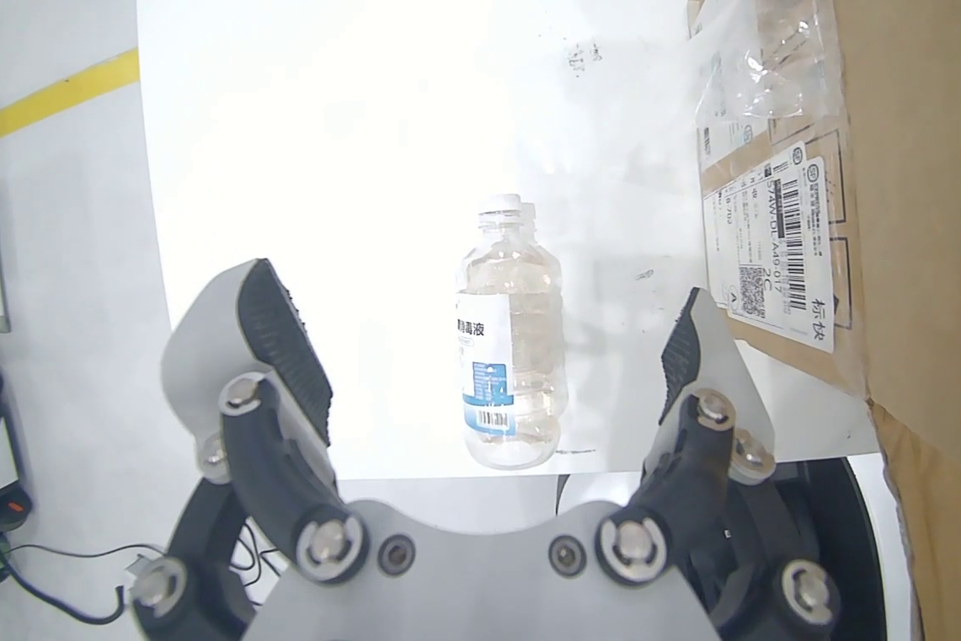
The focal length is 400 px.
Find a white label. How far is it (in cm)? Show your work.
Location: (484, 318)
Opposite edges: (482, 294), (490, 434)
Size in pixels = sqrt((490 - 482)^2 + (434 - 294)^2) = 140 px
Physical size ≈ 8.9 cm
Depth = focal length * physical size / size in pixels = 400 * 8.9 / 140 = 25.4 cm
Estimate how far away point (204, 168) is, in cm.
35.9
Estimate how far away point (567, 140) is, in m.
0.30
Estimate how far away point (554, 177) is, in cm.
30.5
